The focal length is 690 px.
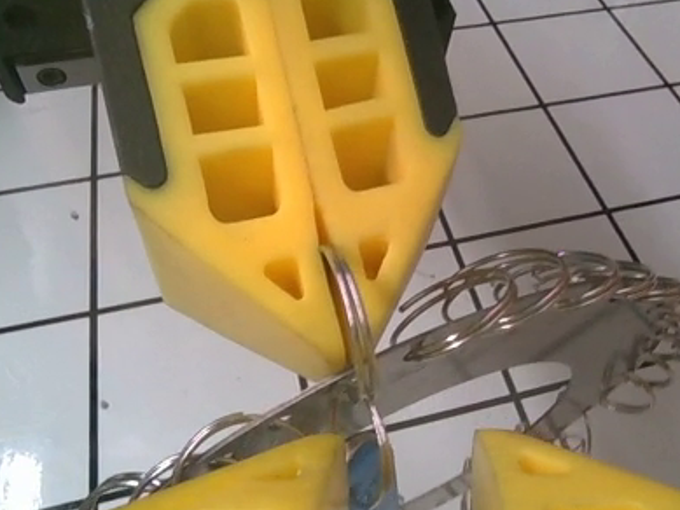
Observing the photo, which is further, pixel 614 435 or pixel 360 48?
pixel 614 435

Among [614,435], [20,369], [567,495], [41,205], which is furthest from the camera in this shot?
[41,205]

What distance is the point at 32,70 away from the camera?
145mm

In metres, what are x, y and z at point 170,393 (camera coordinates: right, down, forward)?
(-0.082, 0.067, 0.348)

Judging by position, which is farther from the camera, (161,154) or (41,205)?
(41,205)

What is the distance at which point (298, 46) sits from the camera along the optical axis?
10.2cm

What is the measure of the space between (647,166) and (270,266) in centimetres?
39.9

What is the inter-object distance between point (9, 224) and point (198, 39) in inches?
13.89

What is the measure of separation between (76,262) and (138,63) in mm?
322

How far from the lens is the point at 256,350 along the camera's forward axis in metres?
0.113

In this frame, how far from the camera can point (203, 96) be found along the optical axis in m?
0.101

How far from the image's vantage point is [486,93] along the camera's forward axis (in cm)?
47.7

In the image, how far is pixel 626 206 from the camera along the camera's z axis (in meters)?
0.412

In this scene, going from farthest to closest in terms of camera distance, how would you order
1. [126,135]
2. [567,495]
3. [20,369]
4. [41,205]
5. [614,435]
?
[41,205] > [20,369] > [614,435] > [126,135] > [567,495]

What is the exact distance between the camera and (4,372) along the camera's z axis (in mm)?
358

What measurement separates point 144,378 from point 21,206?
0.146m

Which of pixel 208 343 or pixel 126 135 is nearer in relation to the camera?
pixel 126 135

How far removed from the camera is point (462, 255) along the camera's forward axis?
39.3 centimetres

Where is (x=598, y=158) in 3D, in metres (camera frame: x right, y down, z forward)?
(0.170, -0.063, 0.437)

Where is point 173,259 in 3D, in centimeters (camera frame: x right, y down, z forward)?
(-2.4, 0.1, 10.2)

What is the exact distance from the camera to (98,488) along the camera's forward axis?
307 millimetres

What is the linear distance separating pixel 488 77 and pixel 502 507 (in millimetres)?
454

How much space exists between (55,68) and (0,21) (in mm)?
18
